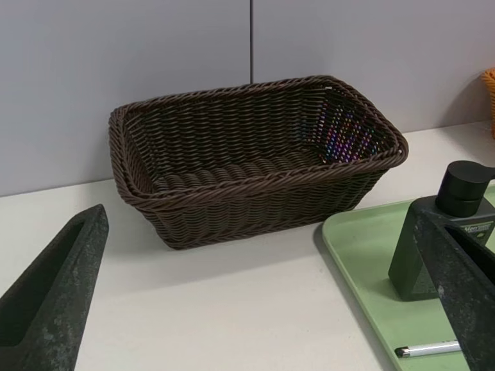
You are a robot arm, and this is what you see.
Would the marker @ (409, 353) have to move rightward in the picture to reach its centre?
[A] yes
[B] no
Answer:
[B]
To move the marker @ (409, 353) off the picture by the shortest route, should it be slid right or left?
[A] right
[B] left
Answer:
[A]
